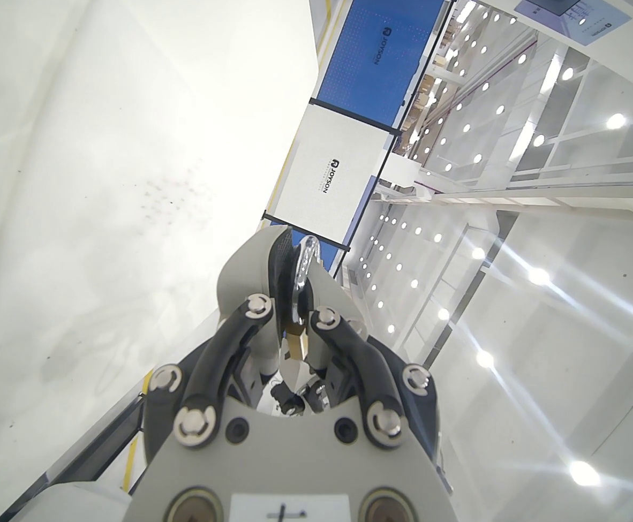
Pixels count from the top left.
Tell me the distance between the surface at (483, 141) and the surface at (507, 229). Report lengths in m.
3.46 m
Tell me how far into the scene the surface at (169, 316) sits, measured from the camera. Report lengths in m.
0.36 m
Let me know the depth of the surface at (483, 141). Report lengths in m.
9.52 m
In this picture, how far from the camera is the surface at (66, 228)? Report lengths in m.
0.15 m
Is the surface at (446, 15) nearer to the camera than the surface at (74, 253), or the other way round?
the surface at (74, 253)
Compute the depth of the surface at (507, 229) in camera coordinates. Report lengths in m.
8.89 m
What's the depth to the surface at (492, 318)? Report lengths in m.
8.43 m
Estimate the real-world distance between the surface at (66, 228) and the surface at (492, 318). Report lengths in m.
10.28 m
